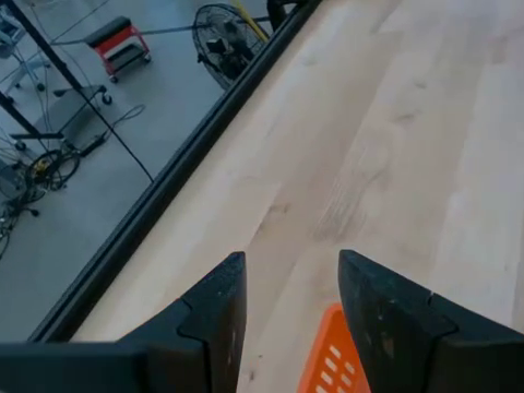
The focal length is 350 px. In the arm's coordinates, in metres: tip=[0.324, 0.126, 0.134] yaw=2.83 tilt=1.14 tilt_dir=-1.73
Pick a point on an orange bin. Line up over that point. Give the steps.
Orange bin: pixel (333, 372)
Going straight down, the gripper lands at: (340, 375)
Offset right in the image ≈ -0.003 m
Offset up in the image ≈ 0.001 m
Image right, in the arm's axes = (cos(yaw), sin(yaw)) = (cos(2.83), sin(2.83)) = (-0.952, 0.307)
Image up, in the arm's axes = (-sin(yaw), cos(yaw)) = (-0.307, -0.952)
Move = offset right · image right + offset up · image up = -0.003 · (-0.952, 0.307) + 0.001 · (-0.307, -0.952) = (0.003, -0.002) m
Goal = tip + move = (0.324, 0.126) + (0.003, -0.002) = (0.327, 0.124) m
Distance to move = √(0.003² + (-0.002)²) = 0.004 m
Lined up already (within 0.02 m)? 0.004 < 0.02, so yes
